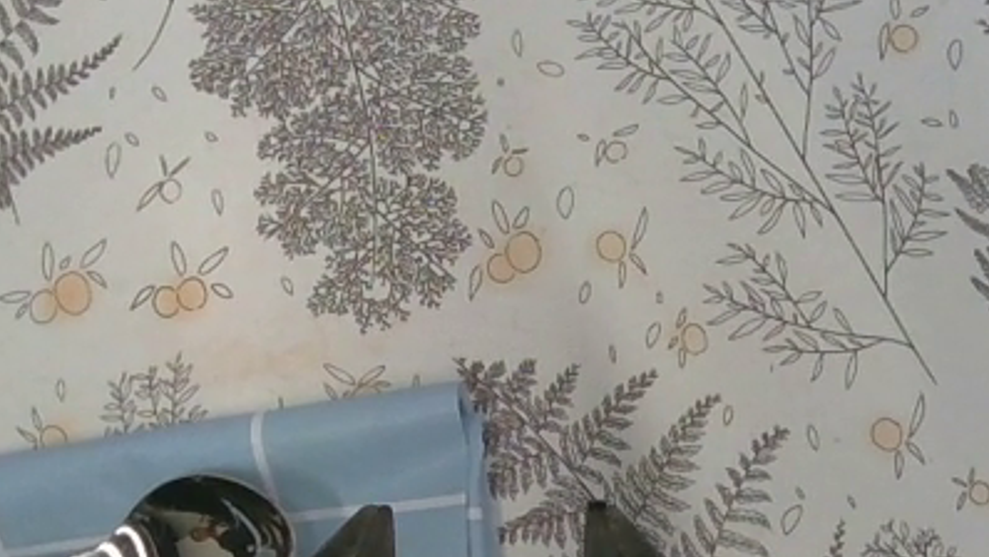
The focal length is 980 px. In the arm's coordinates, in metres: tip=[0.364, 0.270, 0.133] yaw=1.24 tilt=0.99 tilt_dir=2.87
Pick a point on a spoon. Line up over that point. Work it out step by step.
Spoon: at (202, 548)
Spot straight below the gripper: (535, 524)
Offset right in the picture ≈ -0.082 m
Offset up in the picture ≈ -0.006 m
Picture right, in the arm's axes = (cos(yaw), sin(yaw)) = (cos(1.24), sin(1.24)) = (0.325, 0.946)
Picture up, in the arm's axes = (-sin(yaw), cos(yaw)) = (-0.946, 0.325)
Move = offset right × picture right + offset up × picture up = -0.082 × (0.325, 0.946) + (-0.006) × (-0.946, 0.325) = (-0.021, -0.080) m
Goal = tip + move = (0.364, 0.270) + (-0.021, -0.080) = (0.343, 0.190) m
Length of the move = √((-0.021)² + (-0.080)²) = 0.083 m
Already lined up (within 0.02 m)? 0.083 ≥ 0.02, so no
